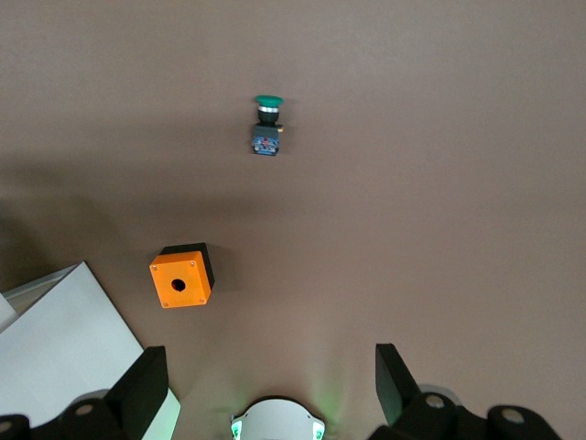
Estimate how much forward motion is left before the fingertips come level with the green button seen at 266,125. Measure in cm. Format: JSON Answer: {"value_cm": 34.6}
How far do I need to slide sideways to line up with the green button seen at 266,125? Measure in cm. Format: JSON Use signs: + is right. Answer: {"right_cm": -2.5}
